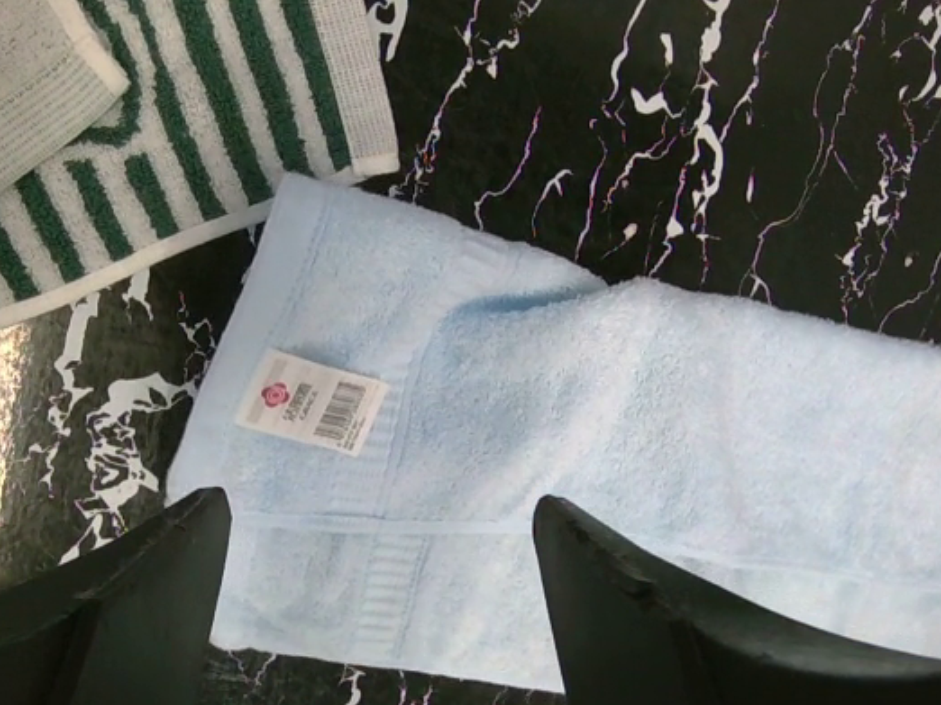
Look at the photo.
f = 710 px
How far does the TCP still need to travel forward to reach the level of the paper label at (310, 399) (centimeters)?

7.8

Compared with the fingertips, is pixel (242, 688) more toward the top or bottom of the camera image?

bottom

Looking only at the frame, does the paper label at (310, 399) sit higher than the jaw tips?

yes

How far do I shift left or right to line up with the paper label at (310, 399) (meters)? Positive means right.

-0.026

